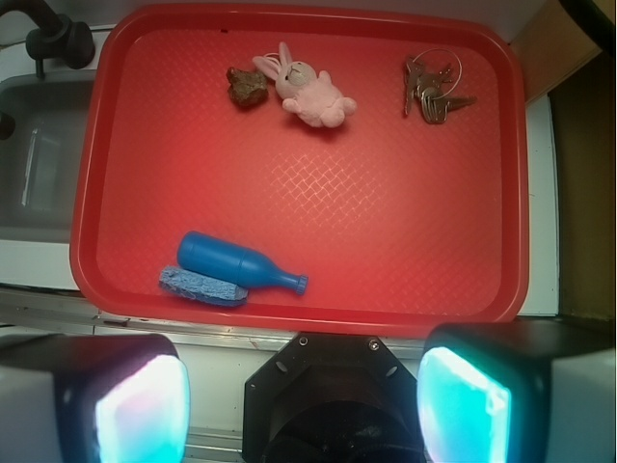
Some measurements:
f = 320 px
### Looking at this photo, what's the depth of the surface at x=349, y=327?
27.1 centimeters

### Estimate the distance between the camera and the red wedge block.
The camera can't see the red wedge block from here.

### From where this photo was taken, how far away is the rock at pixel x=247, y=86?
27.9 centimeters

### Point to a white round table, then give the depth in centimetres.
No white round table in view, so I can't say.

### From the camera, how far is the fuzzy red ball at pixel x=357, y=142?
I'd need a view that shows the fuzzy red ball, and this one doesn't.

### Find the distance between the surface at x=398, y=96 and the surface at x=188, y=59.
21.1 centimeters

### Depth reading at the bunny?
27.1 centimeters

